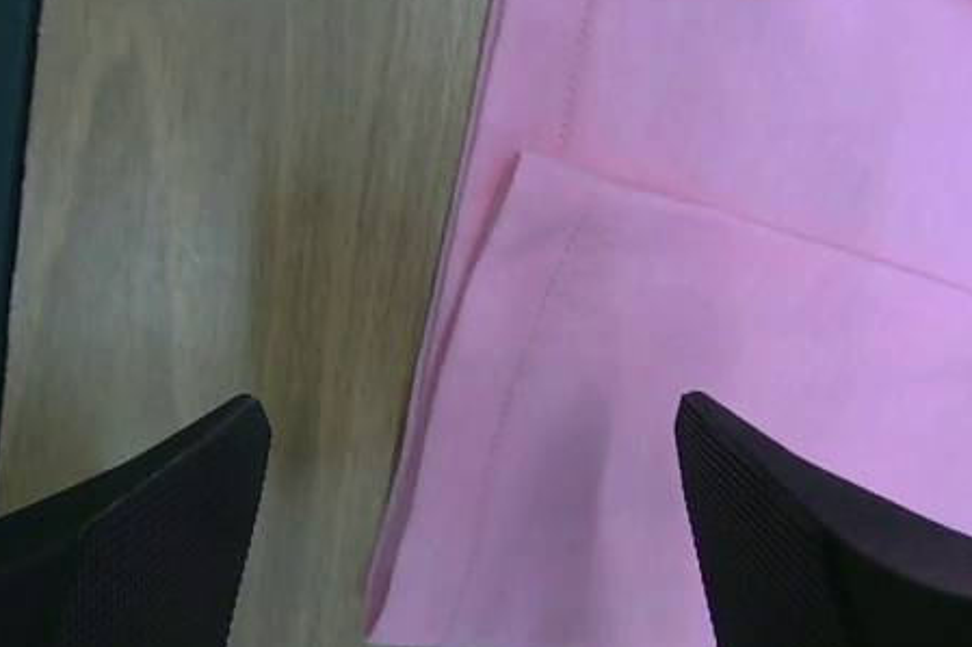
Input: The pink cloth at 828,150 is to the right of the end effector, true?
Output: yes
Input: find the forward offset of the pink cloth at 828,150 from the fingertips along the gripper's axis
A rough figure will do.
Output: 6 centimeters
